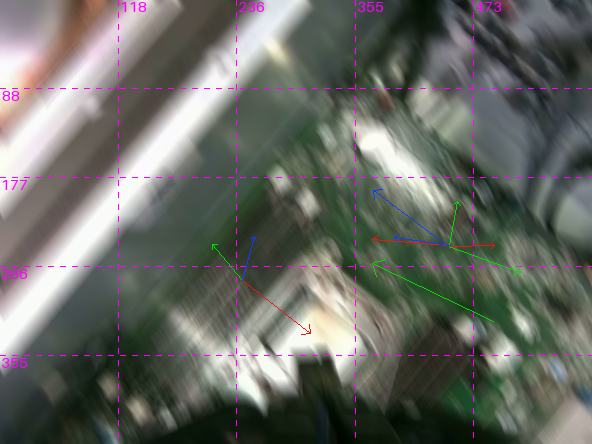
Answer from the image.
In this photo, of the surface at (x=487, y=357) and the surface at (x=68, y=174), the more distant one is the surface at (x=487, y=357).
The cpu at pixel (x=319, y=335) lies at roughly 8.3 inches from the camera.
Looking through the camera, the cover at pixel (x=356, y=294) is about 8.4 inches away.
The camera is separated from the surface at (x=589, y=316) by 8.8 inches.
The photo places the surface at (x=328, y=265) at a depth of 8.5 inches.
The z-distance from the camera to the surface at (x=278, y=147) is 8.6 inches.
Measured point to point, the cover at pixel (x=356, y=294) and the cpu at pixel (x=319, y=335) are 1.2 inches apart.
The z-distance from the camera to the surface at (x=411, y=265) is 8.7 inches.
